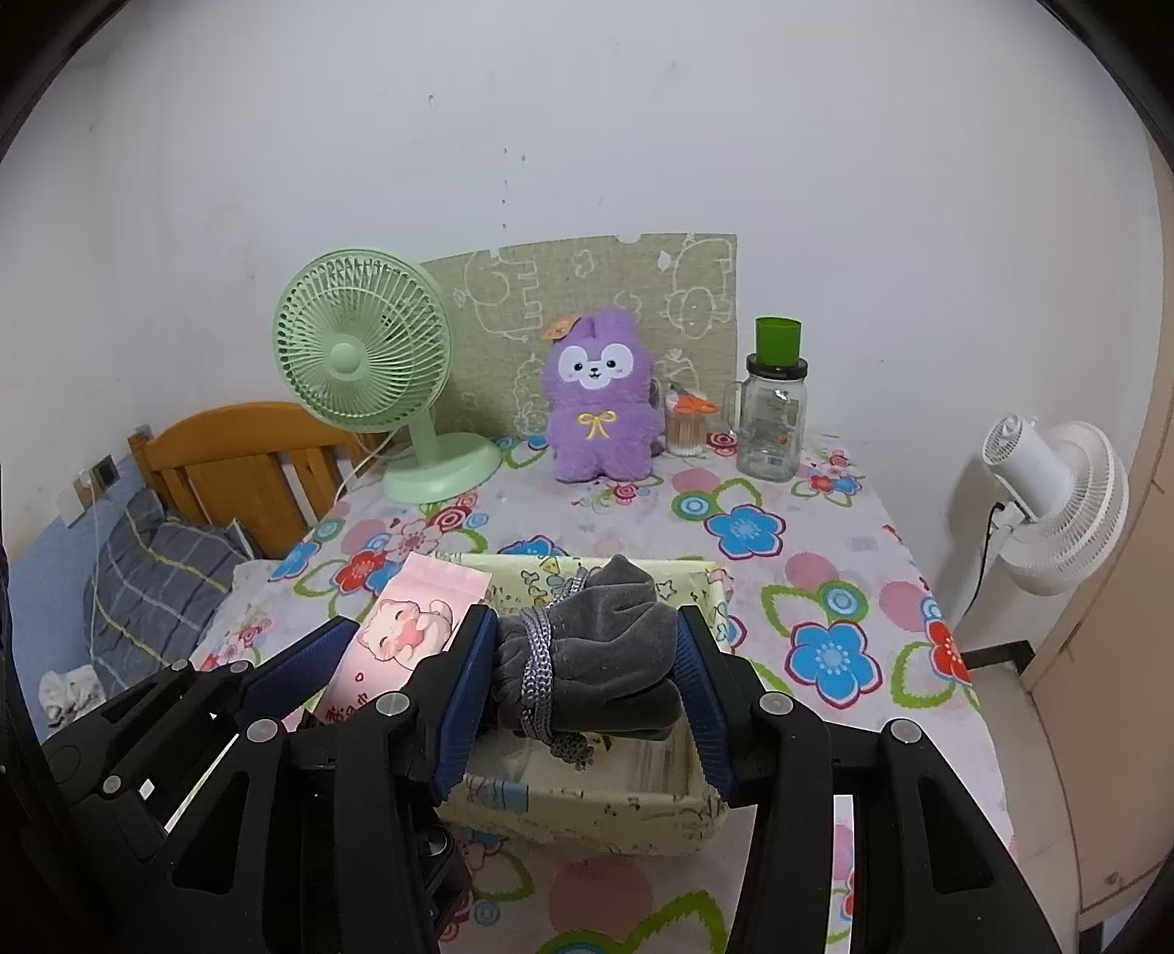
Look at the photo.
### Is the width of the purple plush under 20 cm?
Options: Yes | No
Yes

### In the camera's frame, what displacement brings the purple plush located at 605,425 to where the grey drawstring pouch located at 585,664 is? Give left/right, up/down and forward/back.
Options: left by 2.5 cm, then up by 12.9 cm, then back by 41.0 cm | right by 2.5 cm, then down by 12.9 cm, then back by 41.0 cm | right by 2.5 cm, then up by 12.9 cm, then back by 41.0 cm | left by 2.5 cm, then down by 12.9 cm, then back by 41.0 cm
left by 2.5 cm, then down by 12.9 cm, then back by 41.0 cm

